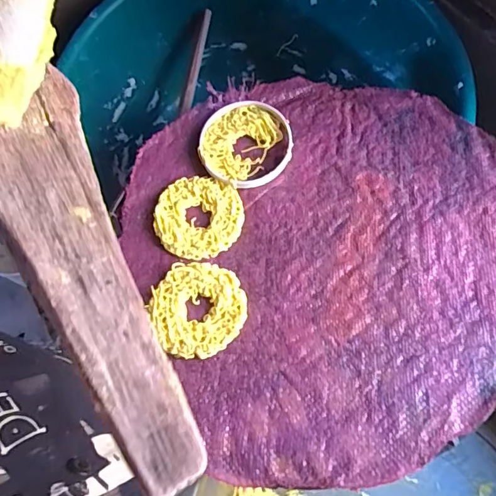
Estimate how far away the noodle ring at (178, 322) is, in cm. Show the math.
Edges: (146, 309), (247, 309)
True span ~ 8.3 cm
Span in the image = 247 - 146 = 101 px
Focal length ~ 470 px
Depth = focal length * true span / span in the image = 470 * 8.3 / 101 = 38.6 cm
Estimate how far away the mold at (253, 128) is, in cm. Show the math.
Edges: (198, 145), (293, 144)
True span ~ 9.0 cm
Span in the image = sqrt((293 - 198)**2 + (145 - 144)**2) = 95 px
Depth = focal length * true span / span in the image = 470 * 9.0 / 95 = 44.5 cm
